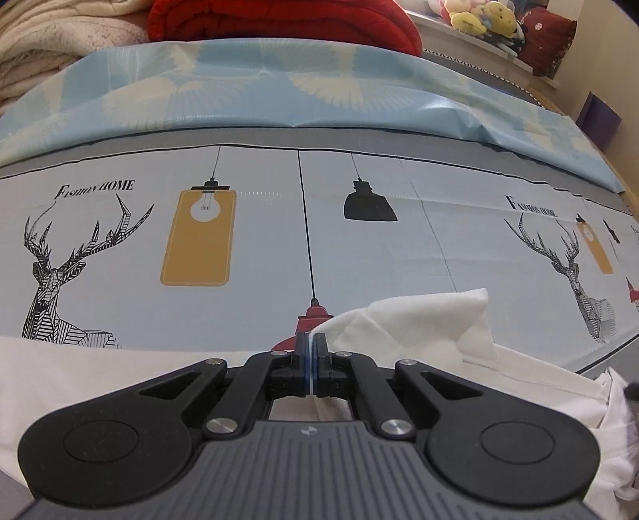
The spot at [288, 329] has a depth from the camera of 8.1 in.
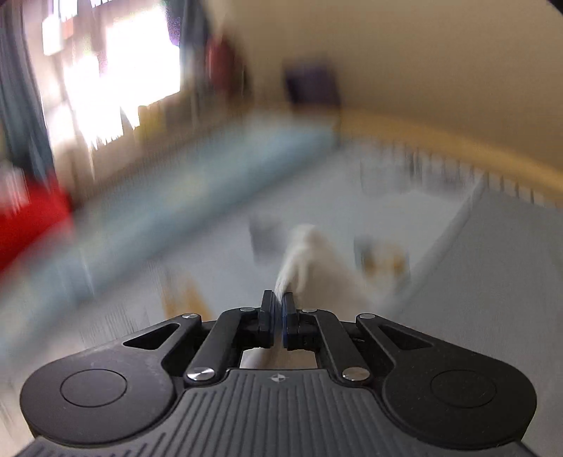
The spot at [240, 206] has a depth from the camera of 19.8 in.
